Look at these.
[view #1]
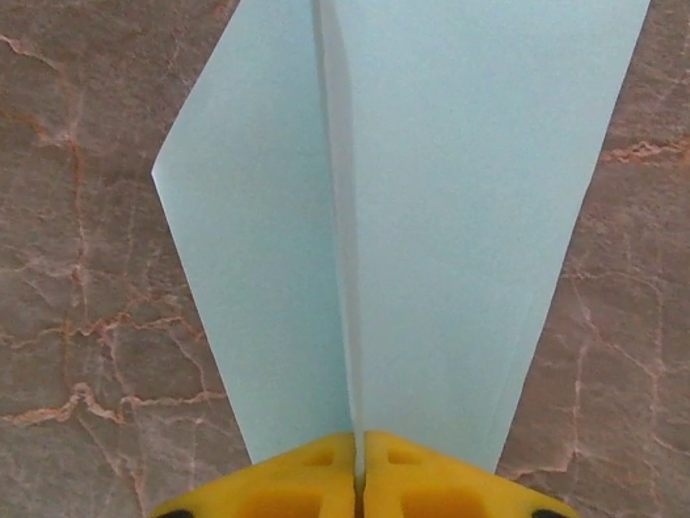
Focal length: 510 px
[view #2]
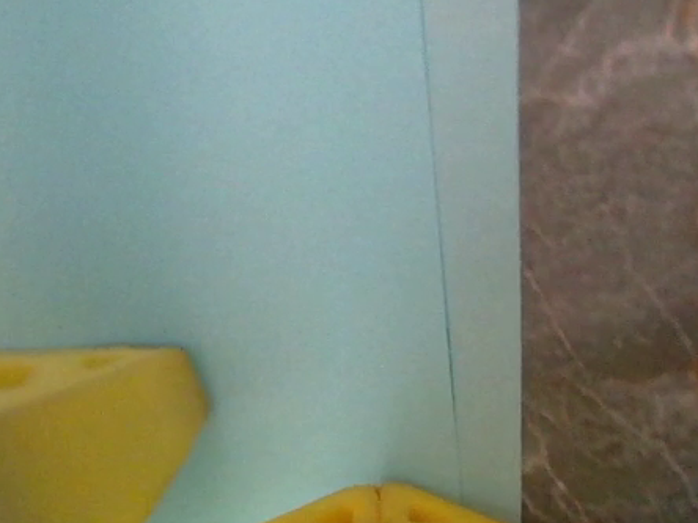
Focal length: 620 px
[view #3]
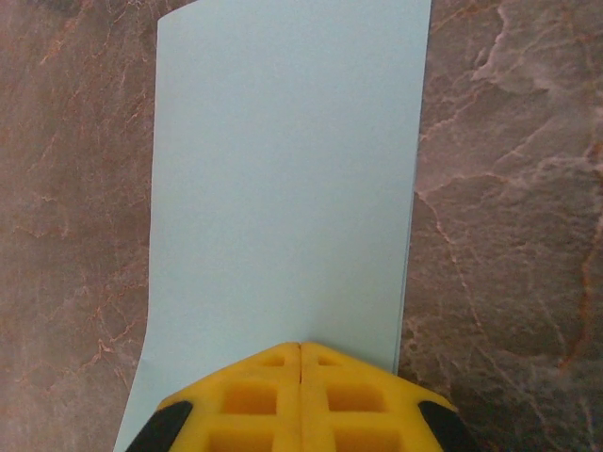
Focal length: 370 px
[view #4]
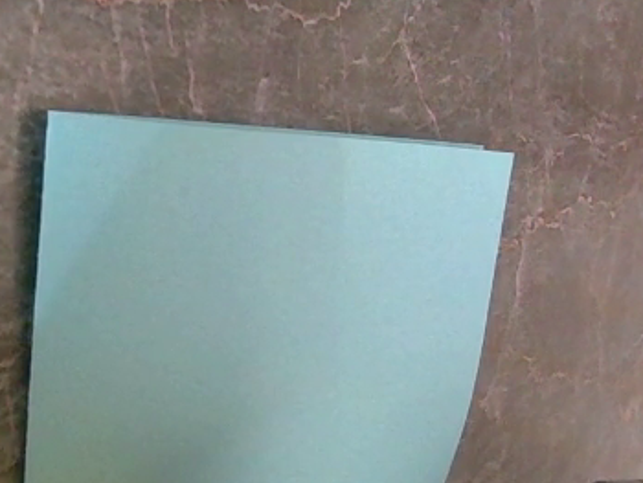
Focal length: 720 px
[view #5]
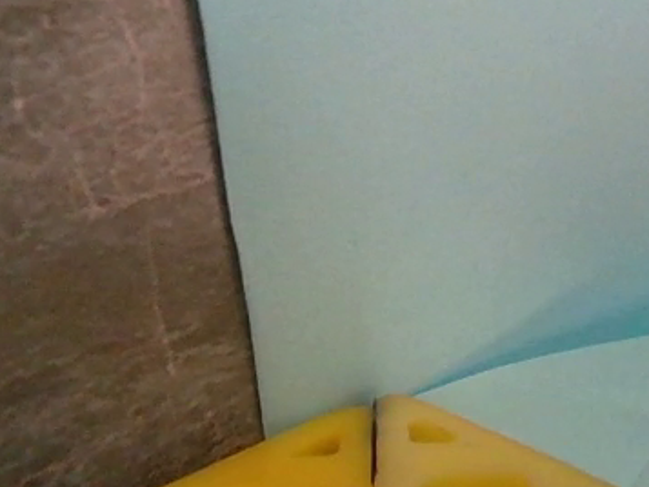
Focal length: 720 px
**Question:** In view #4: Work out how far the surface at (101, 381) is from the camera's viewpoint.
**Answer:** About 8.1cm

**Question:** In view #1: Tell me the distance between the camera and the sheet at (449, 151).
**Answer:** About 11.5cm

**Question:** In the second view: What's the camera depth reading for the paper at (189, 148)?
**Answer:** About 9.5cm

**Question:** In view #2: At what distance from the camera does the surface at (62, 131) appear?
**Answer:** About 10.0cm

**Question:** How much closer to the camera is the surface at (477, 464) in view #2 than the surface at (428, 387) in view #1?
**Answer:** 2.5cm

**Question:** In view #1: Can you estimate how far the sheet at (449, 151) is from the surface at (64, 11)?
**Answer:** About 11.5cm

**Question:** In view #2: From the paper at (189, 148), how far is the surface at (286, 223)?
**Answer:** About 2.0cm

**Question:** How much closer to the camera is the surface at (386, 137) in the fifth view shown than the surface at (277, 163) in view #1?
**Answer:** 3.6cm

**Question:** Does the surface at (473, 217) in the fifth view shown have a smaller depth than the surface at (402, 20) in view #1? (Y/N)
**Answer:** Y

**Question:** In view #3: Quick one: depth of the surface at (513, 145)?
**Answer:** About 6.3cm

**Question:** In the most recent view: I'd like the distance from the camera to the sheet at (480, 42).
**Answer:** About 9.0cm

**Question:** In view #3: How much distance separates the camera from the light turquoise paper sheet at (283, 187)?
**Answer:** About 9.4cm

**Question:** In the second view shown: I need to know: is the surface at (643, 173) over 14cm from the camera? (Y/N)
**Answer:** N

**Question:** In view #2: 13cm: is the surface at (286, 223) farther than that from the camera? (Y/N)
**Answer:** N

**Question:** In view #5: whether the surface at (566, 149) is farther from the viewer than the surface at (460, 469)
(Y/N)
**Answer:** Y

